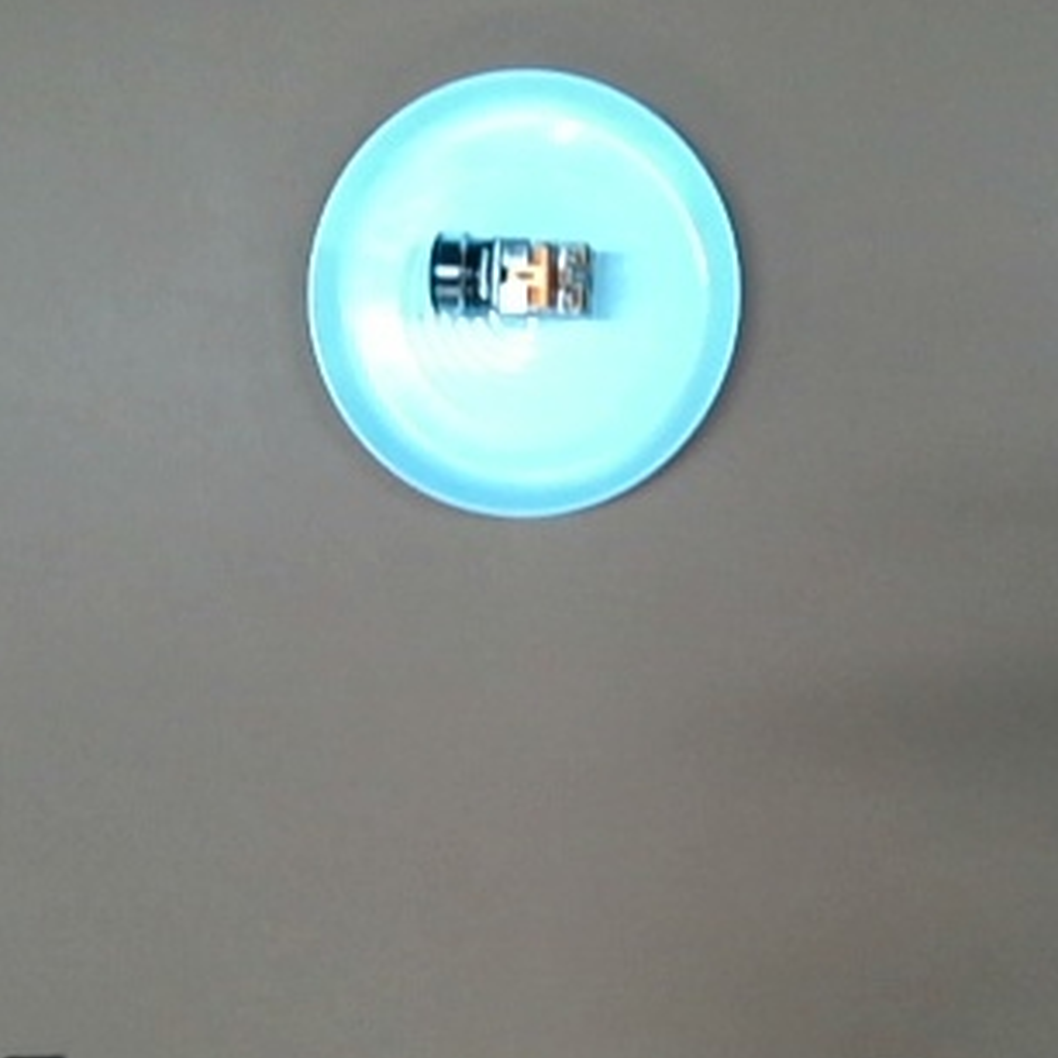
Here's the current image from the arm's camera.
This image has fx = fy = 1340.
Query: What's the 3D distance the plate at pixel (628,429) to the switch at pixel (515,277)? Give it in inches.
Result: 3.2
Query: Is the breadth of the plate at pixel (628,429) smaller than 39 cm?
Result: Yep.
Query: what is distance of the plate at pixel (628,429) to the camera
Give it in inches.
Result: 23.0
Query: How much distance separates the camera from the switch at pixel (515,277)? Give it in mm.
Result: 554
